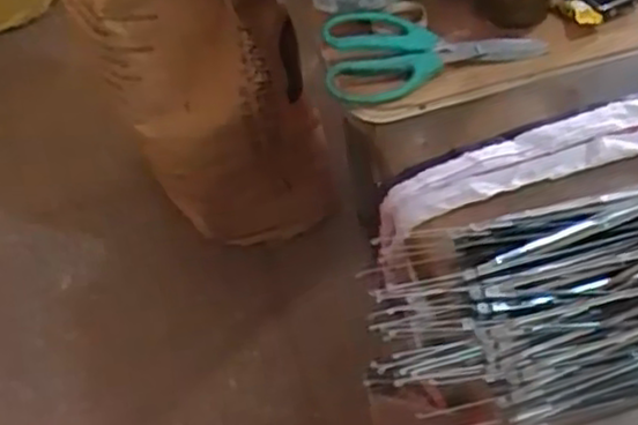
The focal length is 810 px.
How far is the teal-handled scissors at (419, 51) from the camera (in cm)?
67.8
